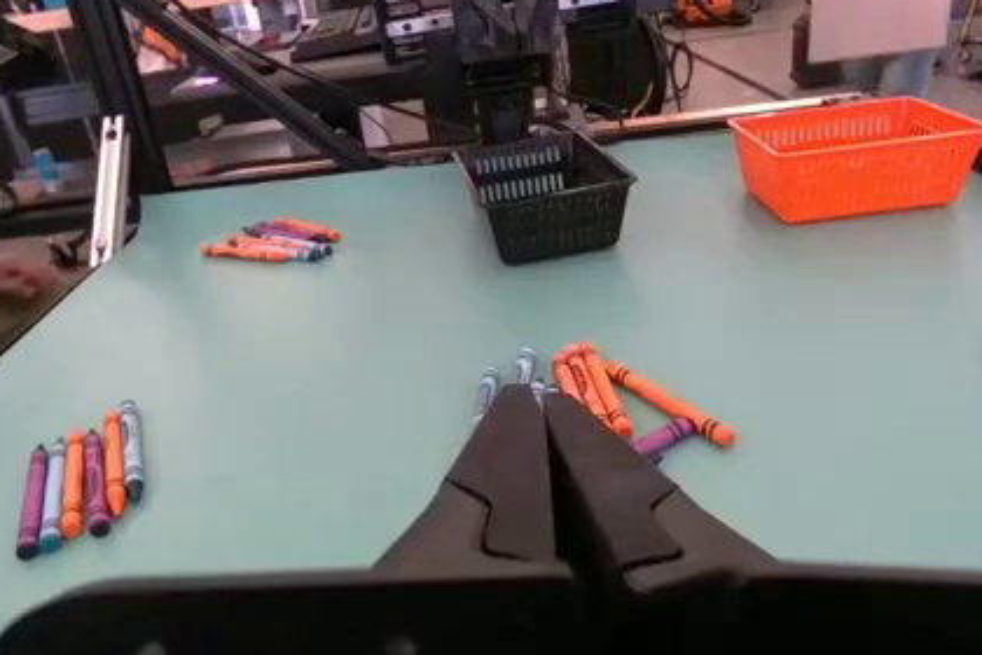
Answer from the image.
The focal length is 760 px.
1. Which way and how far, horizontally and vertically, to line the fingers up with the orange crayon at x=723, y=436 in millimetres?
Right by 104 mm / down by 127 mm.
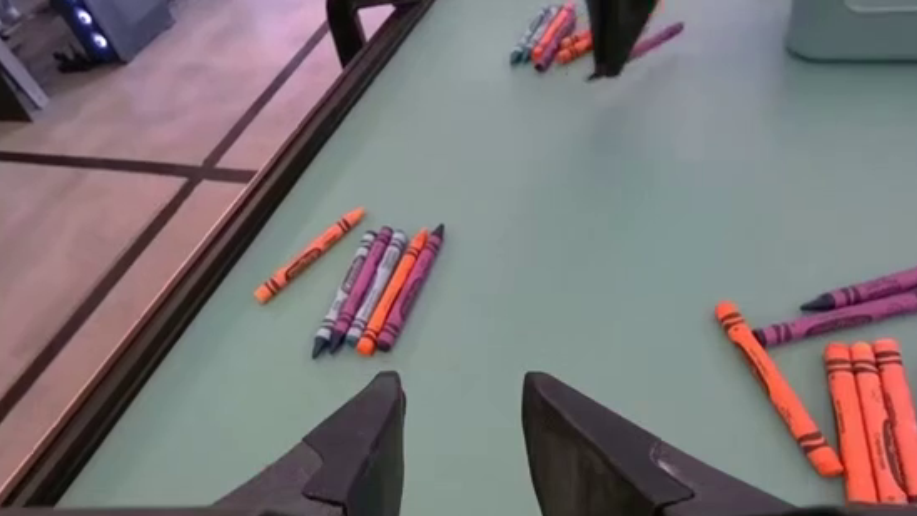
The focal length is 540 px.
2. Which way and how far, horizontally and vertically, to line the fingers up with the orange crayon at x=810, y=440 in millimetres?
Right by 148 mm / down by 68 mm.
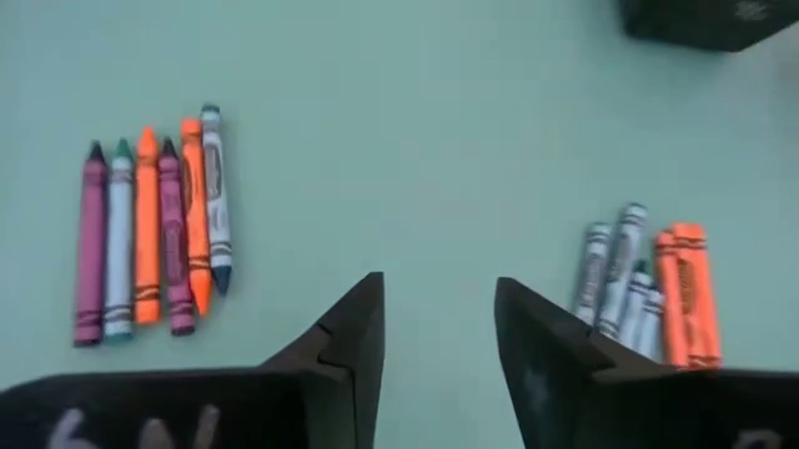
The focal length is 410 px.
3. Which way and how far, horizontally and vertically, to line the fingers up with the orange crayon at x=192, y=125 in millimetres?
Left by 111 mm / up by 34 mm.
